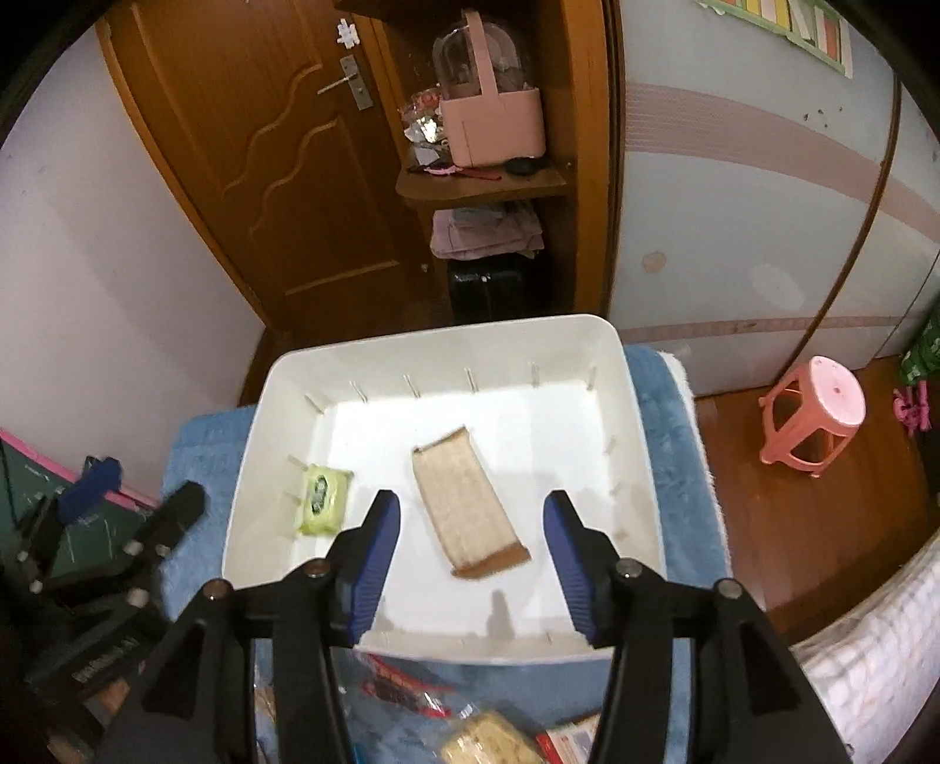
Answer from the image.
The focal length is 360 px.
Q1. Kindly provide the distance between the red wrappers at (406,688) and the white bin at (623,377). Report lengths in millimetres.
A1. 273 millimetres

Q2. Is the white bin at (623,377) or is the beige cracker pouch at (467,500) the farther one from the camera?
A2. The beige cracker pouch.

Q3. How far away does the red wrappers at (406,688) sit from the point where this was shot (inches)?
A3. Around 7.5 inches.

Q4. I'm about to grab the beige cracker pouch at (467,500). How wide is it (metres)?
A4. That'd be about 0.057 metres.

